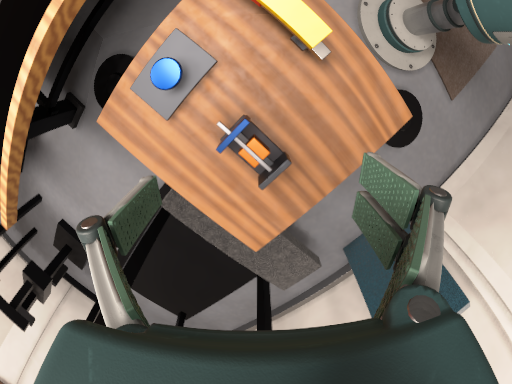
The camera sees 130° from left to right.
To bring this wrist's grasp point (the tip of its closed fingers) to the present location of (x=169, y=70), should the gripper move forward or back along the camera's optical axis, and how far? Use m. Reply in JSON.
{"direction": "forward", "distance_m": 0.227}

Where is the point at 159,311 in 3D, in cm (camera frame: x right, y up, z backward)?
(-102.1, -126.5, -201.5)

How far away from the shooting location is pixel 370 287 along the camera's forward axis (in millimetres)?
1177

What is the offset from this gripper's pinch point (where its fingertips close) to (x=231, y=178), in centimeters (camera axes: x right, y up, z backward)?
(-6.3, 3.1, -38.6)

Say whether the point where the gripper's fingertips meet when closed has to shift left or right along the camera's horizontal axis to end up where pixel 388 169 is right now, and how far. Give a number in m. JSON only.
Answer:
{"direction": "right", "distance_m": 0.084}

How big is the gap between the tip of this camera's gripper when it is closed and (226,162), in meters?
0.380

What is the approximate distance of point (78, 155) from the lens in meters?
1.244

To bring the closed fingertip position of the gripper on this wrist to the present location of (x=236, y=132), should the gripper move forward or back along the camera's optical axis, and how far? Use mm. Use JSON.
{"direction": "forward", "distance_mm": 262}

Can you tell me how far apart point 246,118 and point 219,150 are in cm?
8.6

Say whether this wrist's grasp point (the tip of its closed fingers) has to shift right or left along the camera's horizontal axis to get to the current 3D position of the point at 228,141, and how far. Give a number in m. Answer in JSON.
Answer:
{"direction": "left", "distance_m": 0.058}

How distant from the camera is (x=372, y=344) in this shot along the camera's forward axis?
35 mm

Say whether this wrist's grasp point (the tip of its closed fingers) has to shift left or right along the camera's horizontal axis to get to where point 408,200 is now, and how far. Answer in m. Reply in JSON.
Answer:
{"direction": "right", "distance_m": 0.083}

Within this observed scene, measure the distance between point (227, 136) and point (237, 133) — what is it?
22 millimetres

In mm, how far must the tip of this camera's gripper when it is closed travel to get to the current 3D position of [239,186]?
399

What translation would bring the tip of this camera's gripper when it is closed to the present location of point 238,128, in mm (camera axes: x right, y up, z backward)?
(-37, 122, -259)

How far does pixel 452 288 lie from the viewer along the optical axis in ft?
2.460

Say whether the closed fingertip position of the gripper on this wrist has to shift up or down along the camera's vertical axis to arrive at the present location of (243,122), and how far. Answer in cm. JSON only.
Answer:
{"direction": "up", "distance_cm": 13.3}

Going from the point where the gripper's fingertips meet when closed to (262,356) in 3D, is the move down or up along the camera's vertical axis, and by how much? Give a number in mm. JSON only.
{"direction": "down", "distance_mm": 35}

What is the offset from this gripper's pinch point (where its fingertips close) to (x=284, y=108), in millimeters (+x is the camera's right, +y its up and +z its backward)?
(62, 185, -308)
